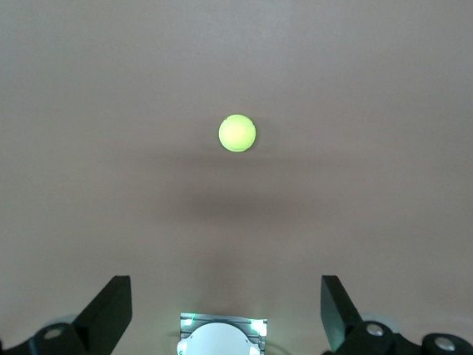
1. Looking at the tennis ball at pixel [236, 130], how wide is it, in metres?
About 0.062 metres across.
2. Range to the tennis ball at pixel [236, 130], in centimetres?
55.5 centimetres from the camera.
